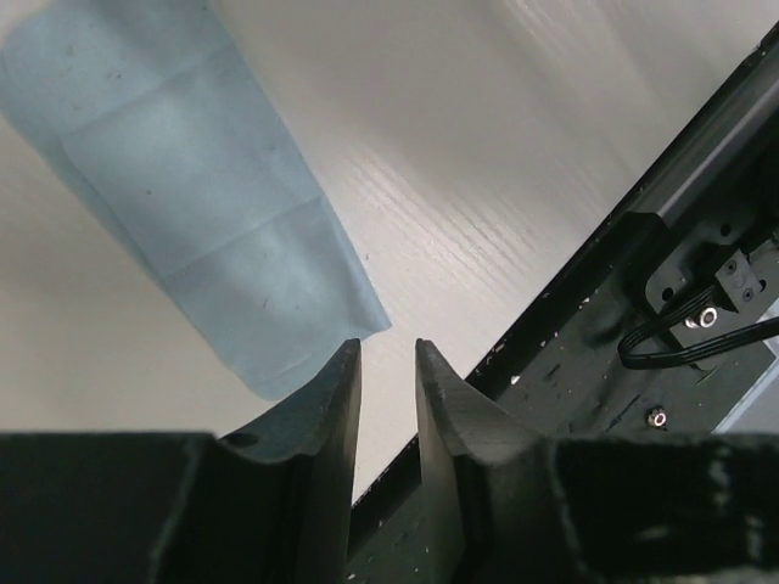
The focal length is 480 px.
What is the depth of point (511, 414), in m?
0.217
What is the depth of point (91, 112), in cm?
14.9
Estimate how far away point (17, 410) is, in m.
0.163
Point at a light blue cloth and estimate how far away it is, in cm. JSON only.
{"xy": [136, 96], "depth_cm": 15.2}
